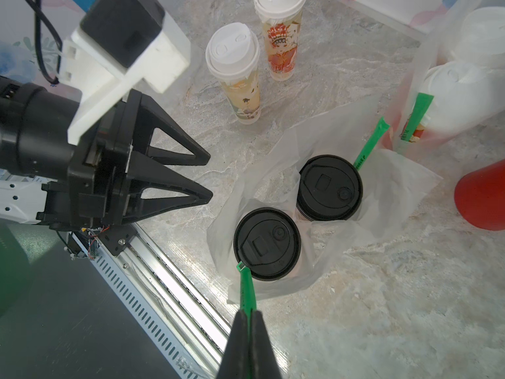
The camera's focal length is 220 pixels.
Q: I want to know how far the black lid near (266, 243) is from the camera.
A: 11.1 in.
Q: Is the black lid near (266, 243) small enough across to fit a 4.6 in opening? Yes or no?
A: Yes.
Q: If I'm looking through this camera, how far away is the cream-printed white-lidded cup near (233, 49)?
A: 13.8 in.
